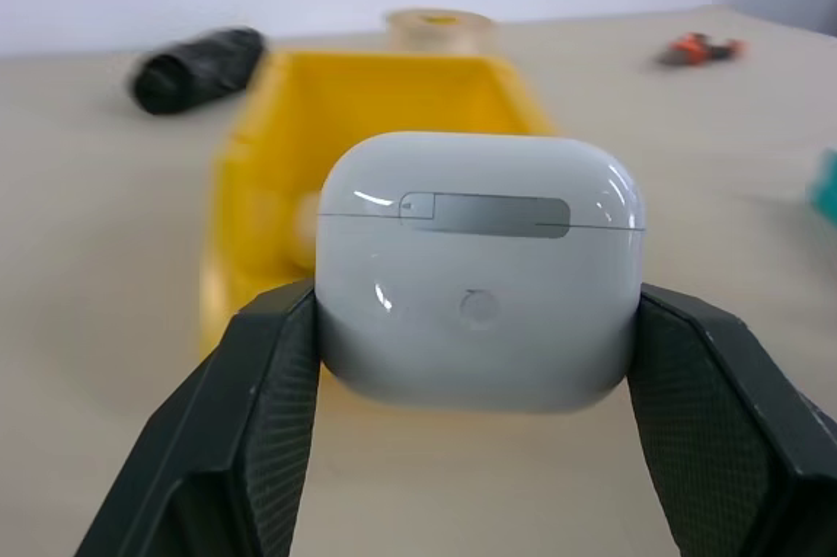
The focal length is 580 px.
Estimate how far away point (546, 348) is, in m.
0.087
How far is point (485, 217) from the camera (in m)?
0.087
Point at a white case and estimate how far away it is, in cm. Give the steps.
Location: (479, 256)
Edge pixels: (315, 266), (640, 277)
Apparent size = sqrt((640 - 315)^2 + (277 - 266)^2) = 325 px
Actual size: about 5.0 cm
Distance from the camera = focal length * actual size / apparent size = 580 * 5.0 / 325 = 8.9 cm
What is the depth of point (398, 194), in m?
0.088
